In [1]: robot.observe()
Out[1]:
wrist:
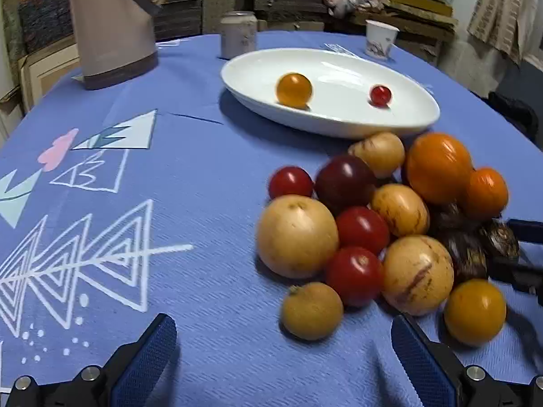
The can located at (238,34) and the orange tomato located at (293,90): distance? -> ~0.246 m
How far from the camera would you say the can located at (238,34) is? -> ~0.364 m
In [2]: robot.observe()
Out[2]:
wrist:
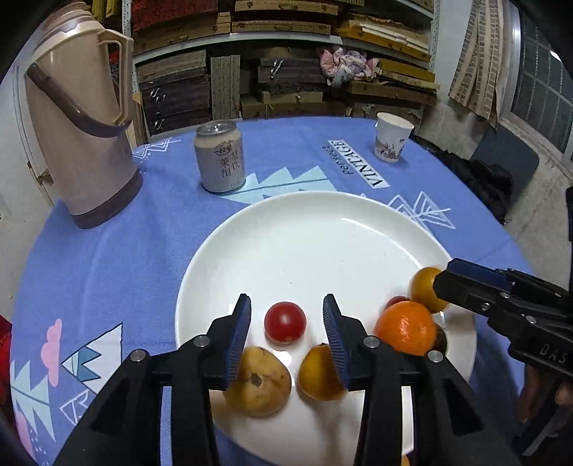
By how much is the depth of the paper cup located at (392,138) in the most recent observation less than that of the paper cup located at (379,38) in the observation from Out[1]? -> 0.118 m
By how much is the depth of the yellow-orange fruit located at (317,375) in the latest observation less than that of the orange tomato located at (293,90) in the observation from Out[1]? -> 0.127 m
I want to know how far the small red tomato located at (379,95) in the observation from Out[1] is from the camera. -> ~0.281 m
